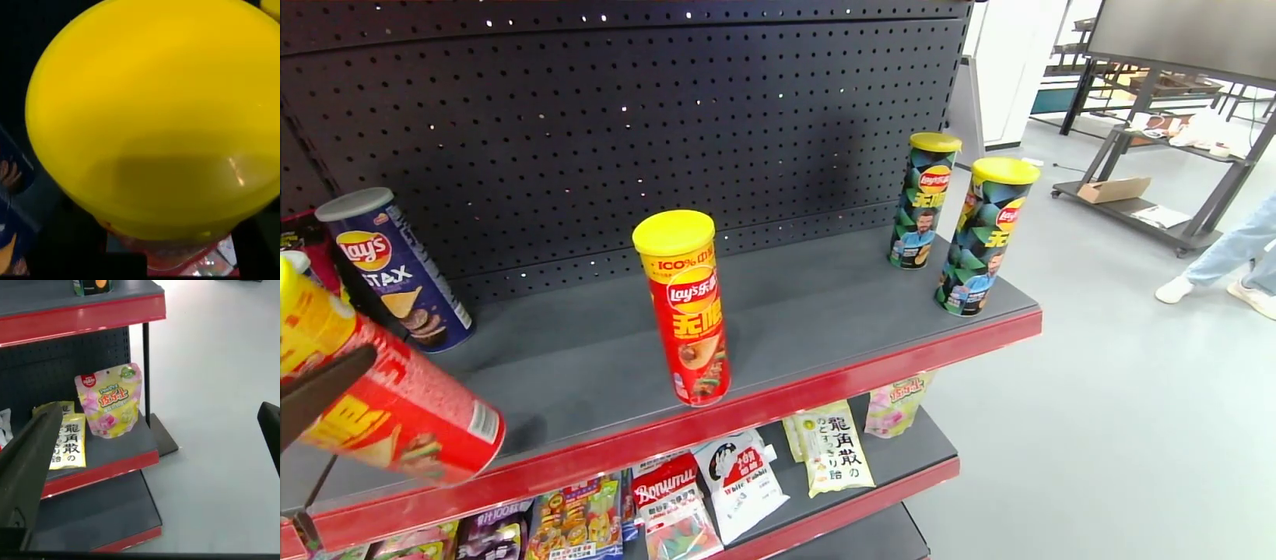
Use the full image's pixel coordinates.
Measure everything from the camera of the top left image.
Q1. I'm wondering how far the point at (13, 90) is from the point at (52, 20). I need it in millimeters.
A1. 128 mm.

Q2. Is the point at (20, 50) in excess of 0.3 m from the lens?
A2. Yep.

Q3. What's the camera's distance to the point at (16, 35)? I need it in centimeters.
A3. 37.4 cm.

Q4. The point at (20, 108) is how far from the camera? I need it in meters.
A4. 0.431 m.

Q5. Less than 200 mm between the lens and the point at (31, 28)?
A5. Nope.

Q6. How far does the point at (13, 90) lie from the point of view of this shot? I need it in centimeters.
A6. 41.3 cm.

